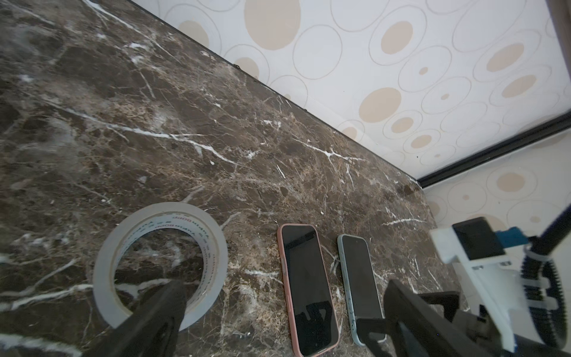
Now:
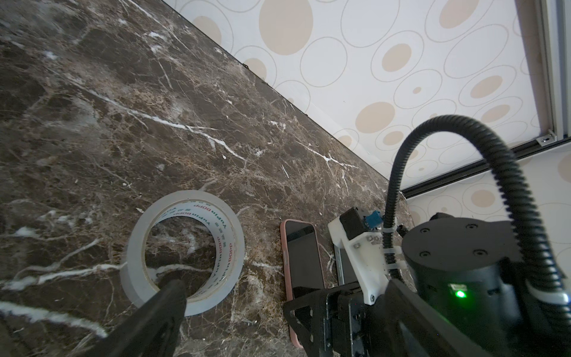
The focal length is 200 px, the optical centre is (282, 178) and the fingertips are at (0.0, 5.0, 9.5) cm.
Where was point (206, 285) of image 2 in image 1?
[192, 299]
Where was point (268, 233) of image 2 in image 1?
[263, 238]
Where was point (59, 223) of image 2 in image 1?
[34, 246]
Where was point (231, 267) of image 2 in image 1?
[212, 280]
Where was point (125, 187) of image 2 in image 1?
[105, 203]
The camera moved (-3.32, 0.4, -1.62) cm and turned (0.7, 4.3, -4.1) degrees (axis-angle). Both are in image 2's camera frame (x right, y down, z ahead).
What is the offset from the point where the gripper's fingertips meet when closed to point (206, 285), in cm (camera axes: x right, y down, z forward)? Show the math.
Same point in image 1: (192, 299)
Lens distortion: small
Corrected for the turn = (192, 299) rotated by (-0.7, -4.3, 4.1) degrees = (163, 300)
Shift in x = 163 − 206 = -43 px
Pixels from centre = 163 − 282 = -119 px
Depth = (focal length × move right − pixels from centre × move ahead) / shift = (200 × (-3.32) − (-119) × (-1.62)) / (-43) = (-664 − 192.78) / (-43) = -856.78 / (-43) = 19.9 cm
Right of the camera ≈ -7.6 cm
Down from the camera ≈ 10.0 cm
Offset = (right, down, depth) − fingertips = (-7.6, 10.0, 19.9) − (0.0, 5.0, 9.5) = (-7.6, 5.0, 10.4) cm
Would closing now pinch that exact spot? no
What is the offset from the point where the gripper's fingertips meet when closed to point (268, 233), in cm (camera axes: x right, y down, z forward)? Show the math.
Same point in image 1: (263, 238)
Lens distortion: small
Corrected for the turn = (263, 238) rotated by (-0.7, -4.3, 4.1) degrees = (243, 239)
Shift in x = 243 − 268 = -25 px
Pixels from centre = 243 − 282 = -39 px
Depth = (focal length × move right − pixels from centre × move ahead) / shift = (200 × (-3.32) − (-39) × (-1.62)) / (-25) = (-664 − 63.18) / (-25) = -727.18 / (-25) = 29.1 cm
Right of the camera ≈ -2.0 cm
Down from the camera ≈ 7.6 cm
Offset = (right, down, depth) − fingertips = (-2.0, 7.6, 29.1) − (0.0, 5.0, 9.5) = (-2.0, 2.6, 19.6) cm
Would closing now pinch that exact spot? no
